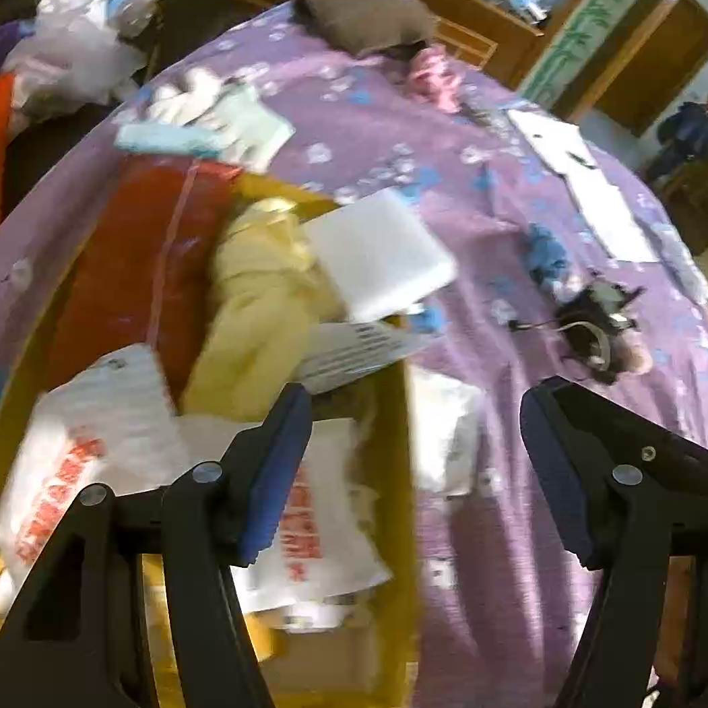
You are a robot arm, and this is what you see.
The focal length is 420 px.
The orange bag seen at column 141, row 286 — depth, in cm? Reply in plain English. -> Looking through the camera, the orange bag seen at column 141, row 286 is about 15.8cm away.
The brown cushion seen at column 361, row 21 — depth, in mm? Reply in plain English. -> The distance from the camera to the brown cushion seen at column 361, row 21 is 487mm.
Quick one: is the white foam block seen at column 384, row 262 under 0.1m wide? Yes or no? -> yes
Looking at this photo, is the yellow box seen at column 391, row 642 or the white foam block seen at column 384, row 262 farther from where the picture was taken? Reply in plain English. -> In this photo, of the yellow box seen at column 391, row 642 and the white foam block seen at column 384, row 262, the more distant one is the white foam block.
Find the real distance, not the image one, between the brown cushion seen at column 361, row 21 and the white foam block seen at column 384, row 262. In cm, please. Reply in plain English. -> In the real scene, the brown cushion seen at column 361, row 21 and the white foam block seen at column 384, row 262 are separated by 44.2cm, point to point.
